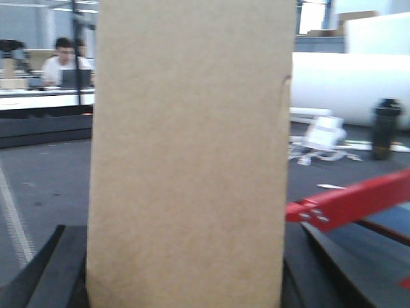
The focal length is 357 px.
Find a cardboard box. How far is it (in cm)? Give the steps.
Location: (188, 154)
Edge pixels: (91, 156), (287, 165)
Size in the image = √((287 - 91)² + (165 - 156)²) = 196 px
Real size ≈ 5.1 cm
Distance = focal length · real size / size in the image = 357 · 5.1 / 196 = 9.3 cm
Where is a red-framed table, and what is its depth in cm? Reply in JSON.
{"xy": [352, 201], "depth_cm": 81.7}
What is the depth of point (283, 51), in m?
0.095
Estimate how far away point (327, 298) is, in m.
0.082
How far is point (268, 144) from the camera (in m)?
0.093
